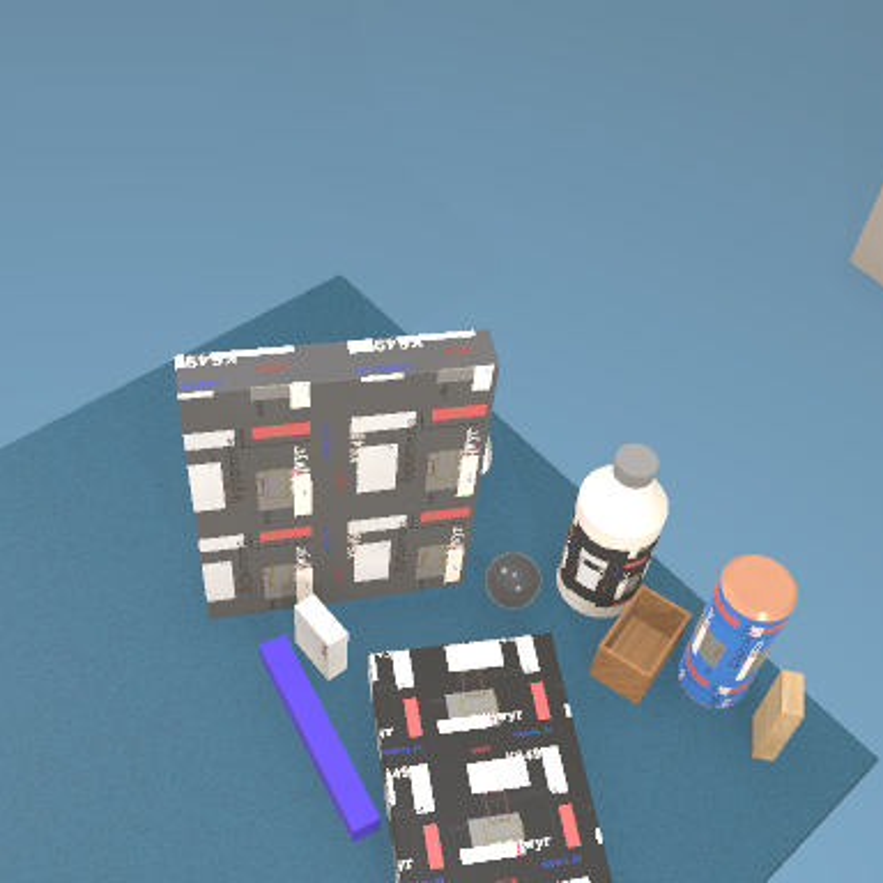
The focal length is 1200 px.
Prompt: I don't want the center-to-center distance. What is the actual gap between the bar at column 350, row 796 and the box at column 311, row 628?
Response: 0.9 cm.

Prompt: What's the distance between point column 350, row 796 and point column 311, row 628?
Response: 11.8 cm.

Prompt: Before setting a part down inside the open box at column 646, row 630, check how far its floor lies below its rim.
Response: 4.0 cm.

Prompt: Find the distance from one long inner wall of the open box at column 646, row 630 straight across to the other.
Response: 3.8 cm.

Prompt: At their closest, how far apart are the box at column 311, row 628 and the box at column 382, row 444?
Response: 2.1 cm.

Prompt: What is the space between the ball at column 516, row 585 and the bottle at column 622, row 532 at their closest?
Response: 1.8 cm.

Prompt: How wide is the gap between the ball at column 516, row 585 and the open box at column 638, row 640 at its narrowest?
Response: 6.3 cm.

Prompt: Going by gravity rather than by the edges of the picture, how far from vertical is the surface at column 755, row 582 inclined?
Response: 90 deg.

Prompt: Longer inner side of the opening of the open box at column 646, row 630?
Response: 6.0 cm.

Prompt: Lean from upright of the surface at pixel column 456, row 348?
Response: 90 deg.

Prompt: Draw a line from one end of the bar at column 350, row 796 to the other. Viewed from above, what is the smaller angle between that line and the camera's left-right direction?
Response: 62 deg.

